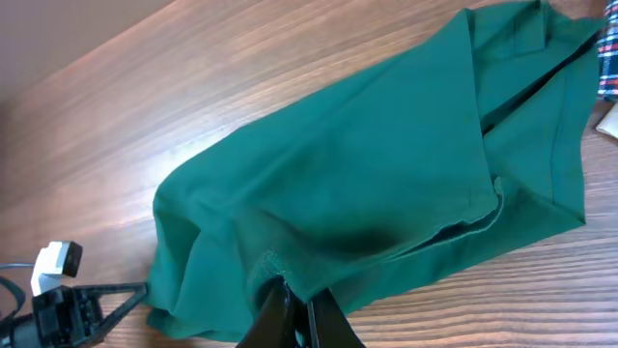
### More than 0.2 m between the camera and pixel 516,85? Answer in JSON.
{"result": true}

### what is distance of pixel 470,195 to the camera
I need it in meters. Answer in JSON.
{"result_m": 0.289}

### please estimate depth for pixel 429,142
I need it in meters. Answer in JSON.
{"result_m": 0.313}

